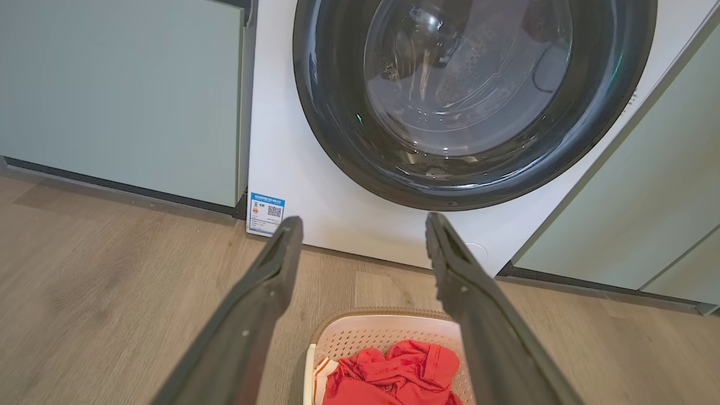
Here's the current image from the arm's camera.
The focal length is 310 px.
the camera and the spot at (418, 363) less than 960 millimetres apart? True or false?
true
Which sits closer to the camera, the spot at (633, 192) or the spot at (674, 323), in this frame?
the spot at (633, 192)
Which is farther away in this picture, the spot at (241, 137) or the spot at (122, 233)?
the spot at (122, 233)
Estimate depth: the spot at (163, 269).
~621 millimetres
